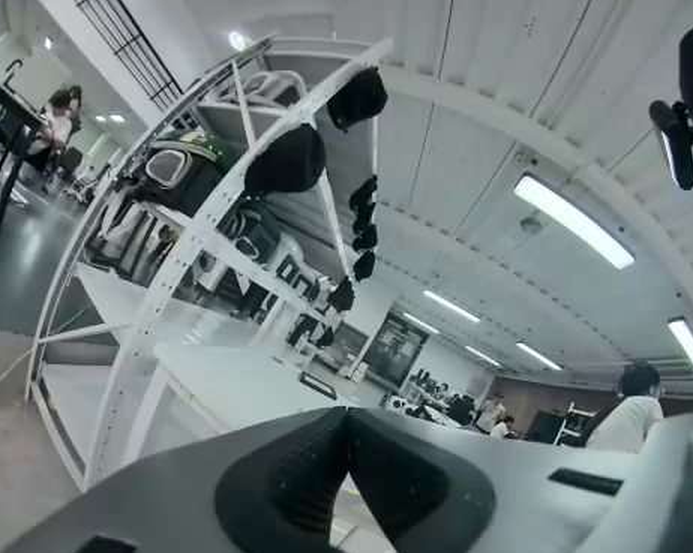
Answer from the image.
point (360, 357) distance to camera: 440.1 cm
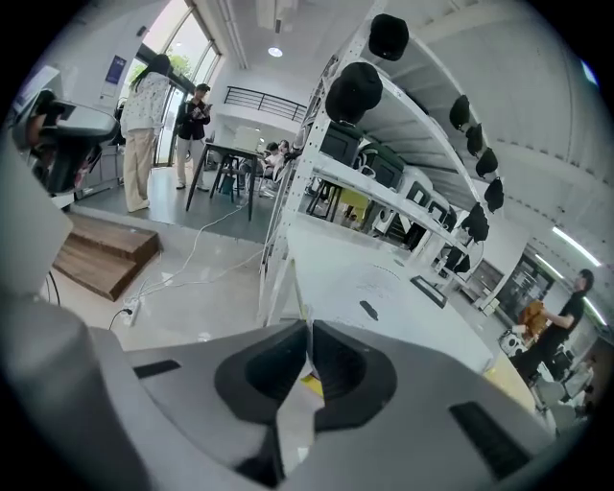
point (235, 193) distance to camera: 231.7 cm
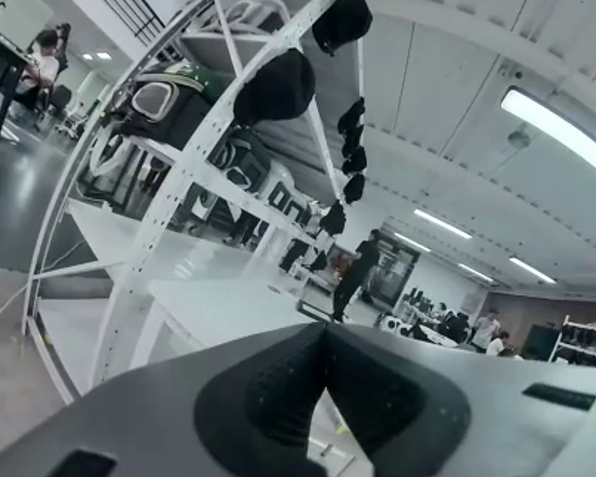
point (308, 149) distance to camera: 114.6 cm
